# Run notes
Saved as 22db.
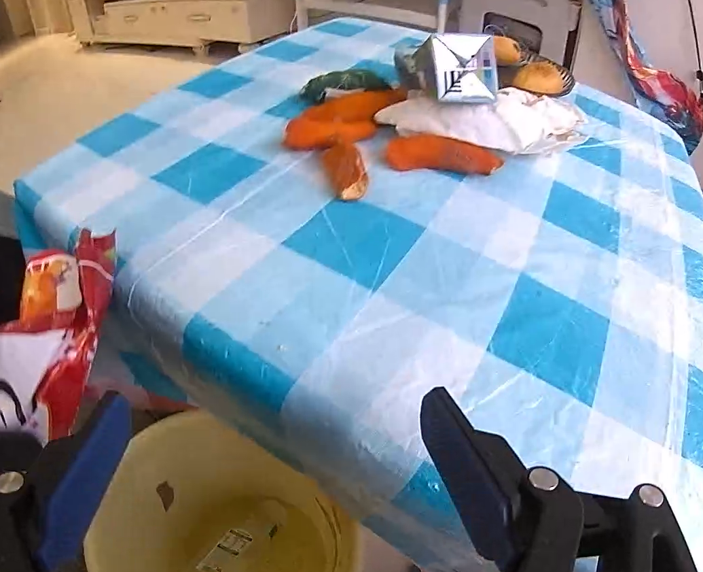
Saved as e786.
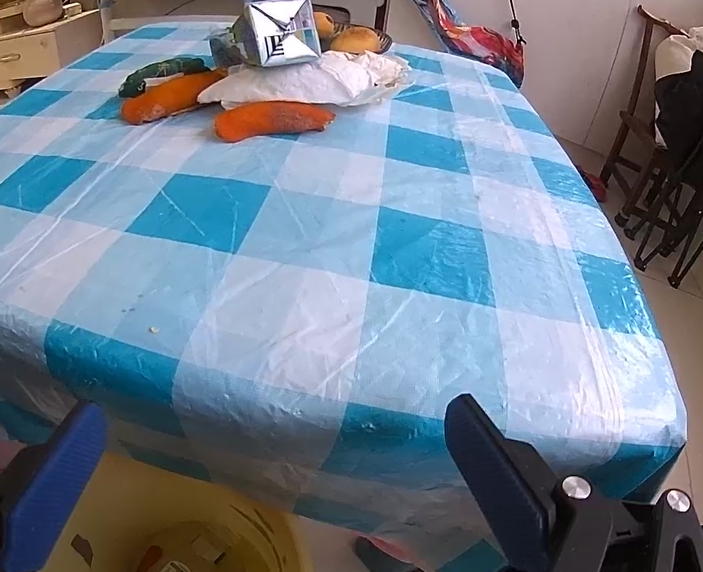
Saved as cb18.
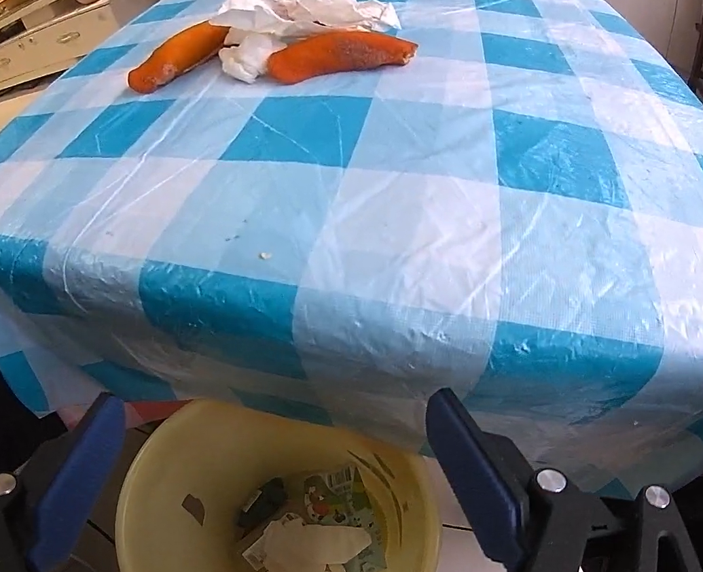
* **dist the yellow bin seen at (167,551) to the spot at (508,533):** 29.5 cm
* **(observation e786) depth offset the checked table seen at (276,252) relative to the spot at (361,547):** -26.9 cm
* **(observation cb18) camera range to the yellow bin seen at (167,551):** 25.1 cm
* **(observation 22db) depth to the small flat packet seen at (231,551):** 36.3 cm
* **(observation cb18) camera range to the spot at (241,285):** 11.8 cm
